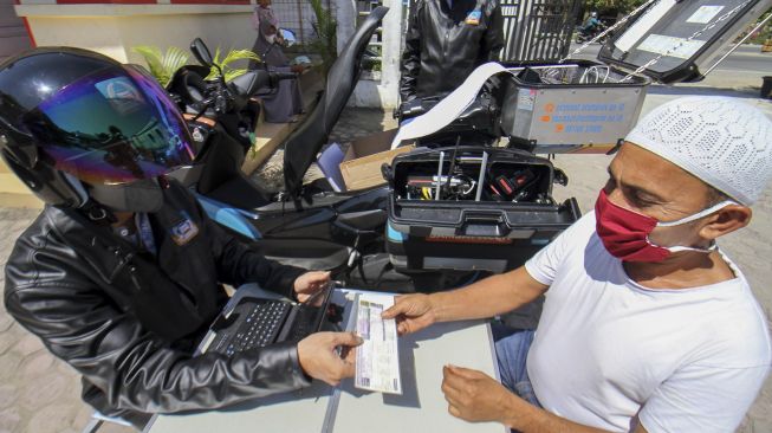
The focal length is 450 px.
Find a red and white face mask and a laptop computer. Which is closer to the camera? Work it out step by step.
Red and white face mask: pixel (637, 231), depth ≈ 65.8 cm
Laptop computer: pixel (265, 322), depth ≈ 82.2 cm
Compare the depths: 65.8 < 82.2
Closer: red and white face mask
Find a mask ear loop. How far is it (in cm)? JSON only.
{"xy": [689, 220], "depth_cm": 61.4}
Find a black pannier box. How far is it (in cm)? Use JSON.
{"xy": [472, 208], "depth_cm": 99.3}
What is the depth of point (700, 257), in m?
0.656
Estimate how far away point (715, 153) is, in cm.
56.6
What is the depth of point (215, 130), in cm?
140.6
